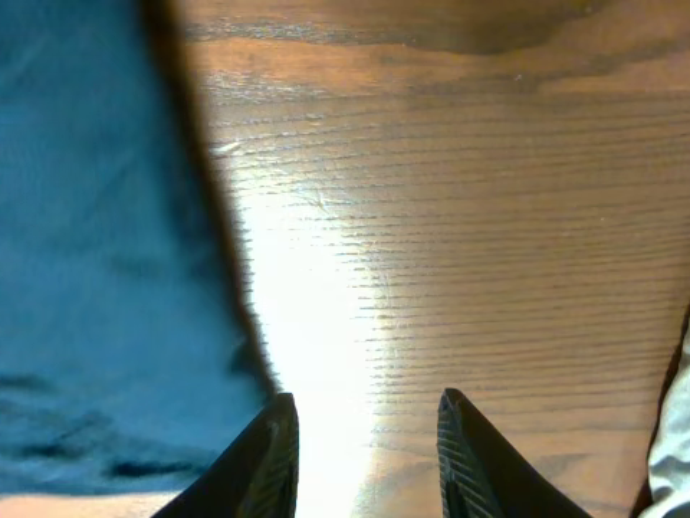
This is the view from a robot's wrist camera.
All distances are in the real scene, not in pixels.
[request] dist point [585, 108] to point [85, 35]? Reply in plain English.
[reply] In the real scene, point [585, 108] and point [85, 35] are separated by 7.0 inches, point to point.
[request] Given point [85, 35] and point [518, 389], return the one closer to the camera. Reply in plain English.
[reply] Between point [85, 35] and point [518, 389], the one that comes first in depth is point [85, 35].
[request] quick q: point [204, 39] under 3.4 inches from the cam? (yes/no)
[reply] no
[request] please estimate depth for point [613, 369]
Reply in plain English.
[reply] Point [613, 369] lies at roughly 8.5 inches from the camera.
[request] Let me check the distance from point [56, 51] to point [518, 389]. Reply in plain English.
[reply] In the real scene, point [56, 51] and point [518, 389] are separated by 9.2 inches, point to point.
[request] How far apart, point to point, are point [613, 369] and point [552, 436]? Reply in plain English.
[reply] The direct distance between point [613, 369] and point [552, 436] works out to 1.9 inches.
